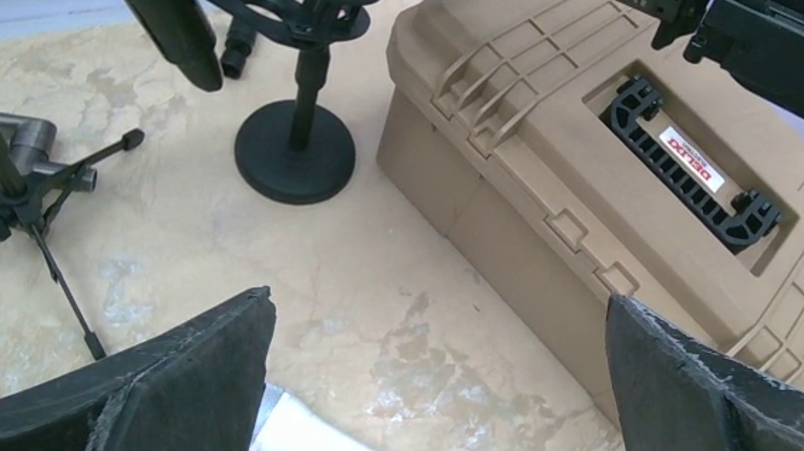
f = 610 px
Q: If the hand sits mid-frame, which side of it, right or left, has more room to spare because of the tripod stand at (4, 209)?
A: right
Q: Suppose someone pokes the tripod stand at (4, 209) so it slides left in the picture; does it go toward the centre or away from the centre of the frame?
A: away from the centre
